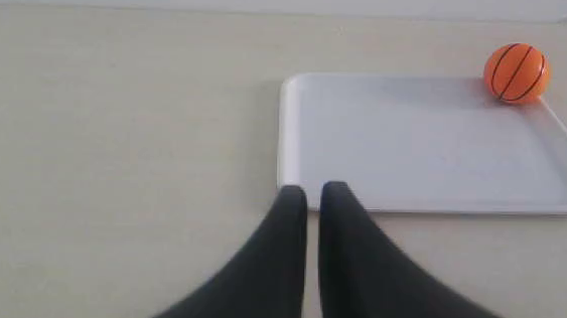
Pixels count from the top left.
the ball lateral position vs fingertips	right 7.6 inches
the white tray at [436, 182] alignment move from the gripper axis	right 3.9 inches, down 4.9 inches
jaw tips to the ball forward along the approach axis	14.0 inches
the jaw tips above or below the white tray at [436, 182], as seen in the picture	below
